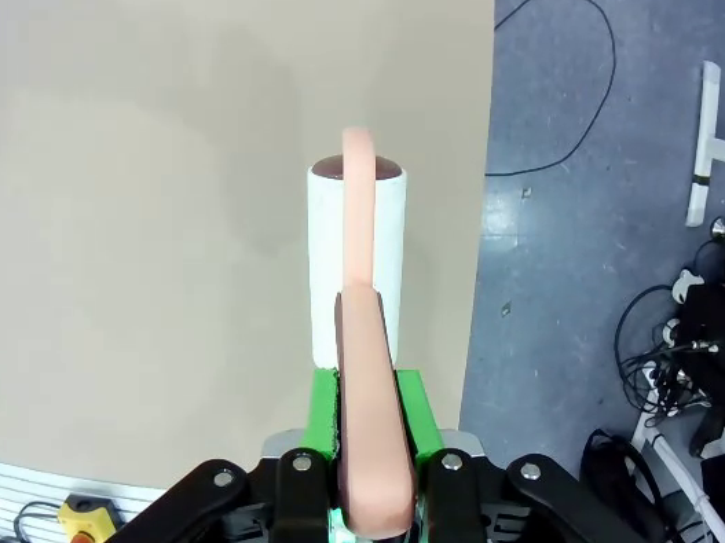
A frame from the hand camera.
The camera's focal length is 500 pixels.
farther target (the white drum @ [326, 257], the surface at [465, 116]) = The surface at [465, 116].
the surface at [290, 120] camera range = 31.4 centimetres.
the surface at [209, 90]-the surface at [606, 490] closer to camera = The surface at [209, 90].
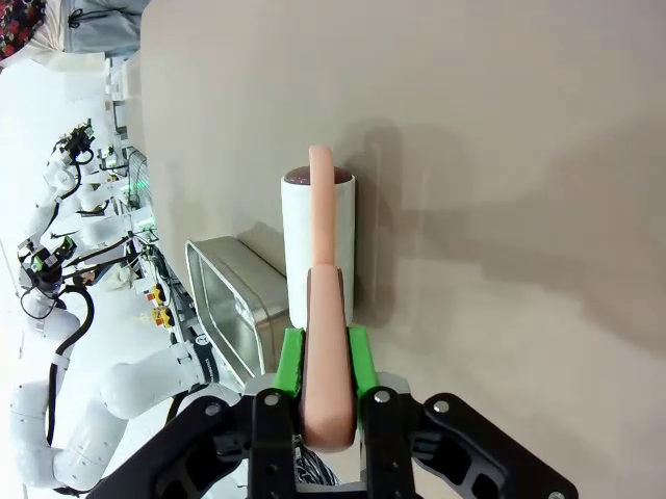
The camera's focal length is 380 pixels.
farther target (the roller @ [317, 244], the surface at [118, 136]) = The surface at [118, 136].
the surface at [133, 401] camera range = 67.0 centimetres.
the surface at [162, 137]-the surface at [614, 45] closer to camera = The surface at [614, 45].
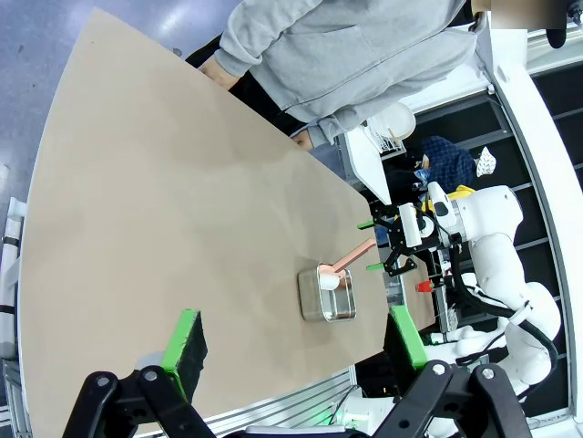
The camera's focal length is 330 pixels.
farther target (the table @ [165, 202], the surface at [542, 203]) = The surface at [542, 203].
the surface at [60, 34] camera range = 105.3 centimetres.
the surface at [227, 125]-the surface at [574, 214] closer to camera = The surface at [227, 125].
